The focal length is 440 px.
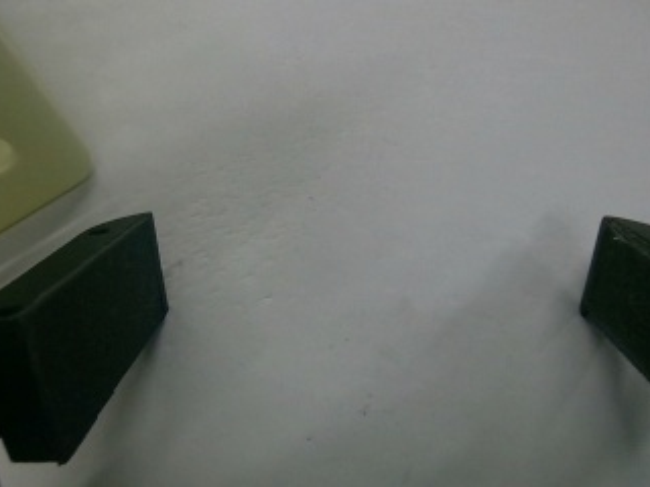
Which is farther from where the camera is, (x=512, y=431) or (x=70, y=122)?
(x=70, y=122)

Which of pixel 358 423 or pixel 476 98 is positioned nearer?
pixel 358 423

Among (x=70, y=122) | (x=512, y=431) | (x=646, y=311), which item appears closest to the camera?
(x=646, y=311)

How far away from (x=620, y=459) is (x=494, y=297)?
4.0cm

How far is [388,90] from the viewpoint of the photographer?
126 millimetres

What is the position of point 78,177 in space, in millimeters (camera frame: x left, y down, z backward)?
(60, -16, -110)

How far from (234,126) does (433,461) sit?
0.09 metres

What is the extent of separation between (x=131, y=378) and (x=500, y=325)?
0.08 meters

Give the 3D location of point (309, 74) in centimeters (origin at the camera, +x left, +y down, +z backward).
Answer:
(0.4, -4.9, -12.8)

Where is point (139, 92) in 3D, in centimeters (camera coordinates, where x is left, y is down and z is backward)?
(5.2, -4.2, -12.5)

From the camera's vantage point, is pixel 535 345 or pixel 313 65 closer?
pixel 535 345

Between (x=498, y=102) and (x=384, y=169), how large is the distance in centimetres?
4.1

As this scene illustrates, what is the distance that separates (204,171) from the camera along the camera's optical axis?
0.375ft

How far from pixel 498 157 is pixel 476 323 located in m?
0.05

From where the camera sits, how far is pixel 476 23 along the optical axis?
137mm

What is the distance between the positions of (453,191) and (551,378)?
0.161 feet

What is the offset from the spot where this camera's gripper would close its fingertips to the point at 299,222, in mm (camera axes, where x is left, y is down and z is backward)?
(16, -1, -1)

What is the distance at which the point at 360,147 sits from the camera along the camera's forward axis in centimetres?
11.7

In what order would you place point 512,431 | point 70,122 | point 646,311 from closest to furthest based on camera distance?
point 646,311 < point 512,431 < point 70,122

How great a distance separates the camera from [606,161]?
0.378ft

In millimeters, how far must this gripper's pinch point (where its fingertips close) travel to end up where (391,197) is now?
10

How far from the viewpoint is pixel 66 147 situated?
102 mm

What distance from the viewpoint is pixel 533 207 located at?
0.359ft

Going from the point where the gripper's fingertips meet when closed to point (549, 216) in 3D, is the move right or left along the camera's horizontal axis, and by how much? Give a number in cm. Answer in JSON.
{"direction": "right", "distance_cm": 4.7}

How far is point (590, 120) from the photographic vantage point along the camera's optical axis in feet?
0.40

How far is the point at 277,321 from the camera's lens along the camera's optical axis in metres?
0.10

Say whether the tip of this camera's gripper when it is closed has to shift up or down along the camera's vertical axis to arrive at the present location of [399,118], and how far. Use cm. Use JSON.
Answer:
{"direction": "up", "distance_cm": 3.0}
